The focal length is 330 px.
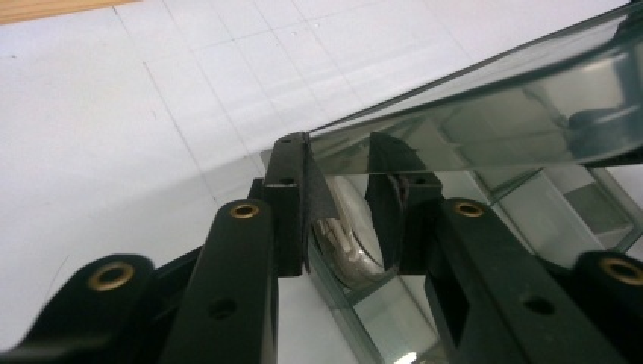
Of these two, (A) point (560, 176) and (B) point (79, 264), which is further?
(A) point (560, 176)

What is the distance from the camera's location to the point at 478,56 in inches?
11.36

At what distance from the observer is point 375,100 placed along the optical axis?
241 millimetres

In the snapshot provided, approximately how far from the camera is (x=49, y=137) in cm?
17.7

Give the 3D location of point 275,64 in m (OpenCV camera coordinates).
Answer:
(-0.033, -0.083, 0.232)

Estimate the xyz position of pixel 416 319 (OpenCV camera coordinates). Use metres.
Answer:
(0.053, 0.077, 0.185)

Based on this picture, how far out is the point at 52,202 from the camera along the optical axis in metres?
0.166

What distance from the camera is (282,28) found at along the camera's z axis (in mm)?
247

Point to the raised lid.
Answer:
[484,120]

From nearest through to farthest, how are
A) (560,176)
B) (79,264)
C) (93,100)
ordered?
(79,264) → (93,100) → (560,176)

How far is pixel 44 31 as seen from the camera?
20.1 centimetres

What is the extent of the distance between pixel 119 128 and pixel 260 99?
0.085m

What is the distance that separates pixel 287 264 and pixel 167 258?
107 millimetres

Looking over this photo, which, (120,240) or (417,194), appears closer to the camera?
(417,194)

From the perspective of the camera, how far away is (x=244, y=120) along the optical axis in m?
0.210

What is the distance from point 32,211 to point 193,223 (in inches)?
3.00

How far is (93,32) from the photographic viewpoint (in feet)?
0.682

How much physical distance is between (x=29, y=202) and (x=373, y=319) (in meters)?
0.187
